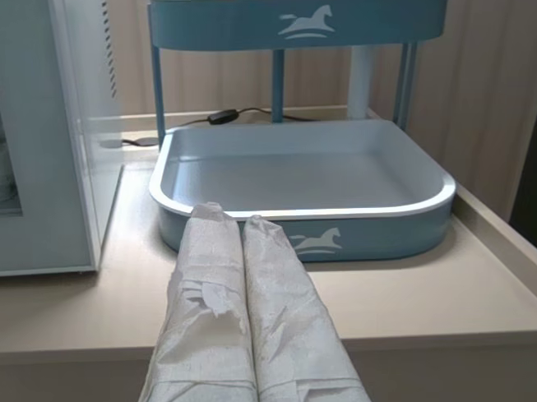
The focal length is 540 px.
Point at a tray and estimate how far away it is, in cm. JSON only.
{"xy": [339, 179], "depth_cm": 75.0}
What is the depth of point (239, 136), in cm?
83.2
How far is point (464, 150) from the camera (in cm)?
107.8
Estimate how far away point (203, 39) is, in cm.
55.9
